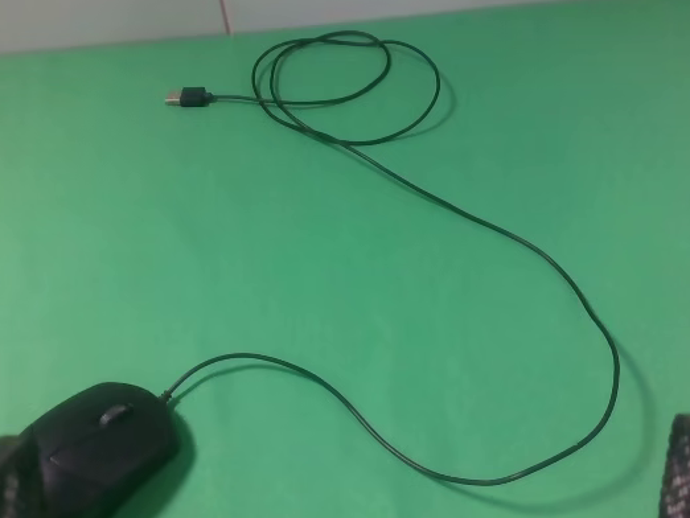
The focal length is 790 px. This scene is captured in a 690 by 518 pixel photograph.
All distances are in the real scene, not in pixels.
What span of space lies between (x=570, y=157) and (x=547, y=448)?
0.734ft

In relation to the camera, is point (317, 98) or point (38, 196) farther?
point (317, 98)

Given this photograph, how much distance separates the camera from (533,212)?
508 mm

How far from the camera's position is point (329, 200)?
1.733 ft

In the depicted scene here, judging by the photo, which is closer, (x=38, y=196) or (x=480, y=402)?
(x=480, y=402)

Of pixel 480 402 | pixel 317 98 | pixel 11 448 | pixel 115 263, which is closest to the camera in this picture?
pixel 11 448

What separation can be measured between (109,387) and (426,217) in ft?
0.726

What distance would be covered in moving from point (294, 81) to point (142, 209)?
0.170 m

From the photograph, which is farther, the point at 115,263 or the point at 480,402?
the point at 115,263

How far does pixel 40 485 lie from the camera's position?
0.384 feet

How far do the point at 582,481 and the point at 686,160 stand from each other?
252 millimetres

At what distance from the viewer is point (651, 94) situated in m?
0.582

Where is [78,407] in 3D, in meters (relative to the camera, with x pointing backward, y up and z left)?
(-0.396, -0.074, 0.133)

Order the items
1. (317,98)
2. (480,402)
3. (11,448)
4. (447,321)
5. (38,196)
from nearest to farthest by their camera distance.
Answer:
(11,448) < (480,402) < (447,321) < (38,196) < (317,98)

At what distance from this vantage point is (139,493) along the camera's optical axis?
15.43 inches

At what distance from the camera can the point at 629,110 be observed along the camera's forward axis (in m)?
0.572

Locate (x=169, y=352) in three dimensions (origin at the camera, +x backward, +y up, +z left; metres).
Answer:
(-0.450, -0.053, 0.100)

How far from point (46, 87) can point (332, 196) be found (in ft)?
0.900

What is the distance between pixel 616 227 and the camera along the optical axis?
49.4 cm

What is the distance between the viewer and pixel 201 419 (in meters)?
0.418

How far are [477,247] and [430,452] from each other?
0.144m

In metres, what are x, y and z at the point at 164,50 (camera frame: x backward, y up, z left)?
(-0.667, 0.174, 0.151)

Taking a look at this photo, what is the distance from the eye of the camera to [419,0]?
25.93 inches
